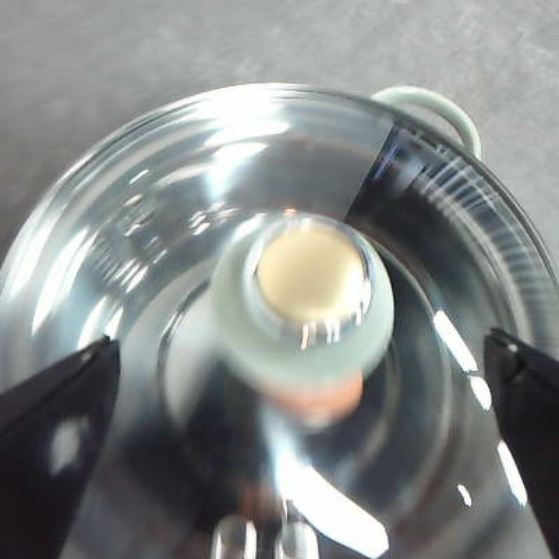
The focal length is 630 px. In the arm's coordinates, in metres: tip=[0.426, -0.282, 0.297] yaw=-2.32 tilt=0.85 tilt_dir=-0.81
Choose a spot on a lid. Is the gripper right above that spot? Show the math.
Lid: pixel (126, 253)
Where the gripper would land: (274, 483)
Offset right in the picture ≈ -0.075 m
Offset up in the picture ≈ 0.095 m
Picture right, in the arm's axes = (cos(yaw), sin(yaw)) = (cos(-2.32), sin(-2.32)) = (-0.681, -0.732)
Picture up, in the arm's axes = (-sin(yaw), cos(yaw)) = (0.732, -0.681)
Move = offset right × picture right + offset up × picture up = -0.075 × (-0.681, -0.732) + 0.095 × (0.732, -0.681) = (0.121, -0.010) m
Goal = tip + move = (0.426, -0.282) + (0.121, -0.010) = (0.547, -0.292) m
Length of the move = √(0.121² + (-0.010)²) = 0.121 m
Lined up (within 0.02 m)? 0.121 ≥ 0.02, so no
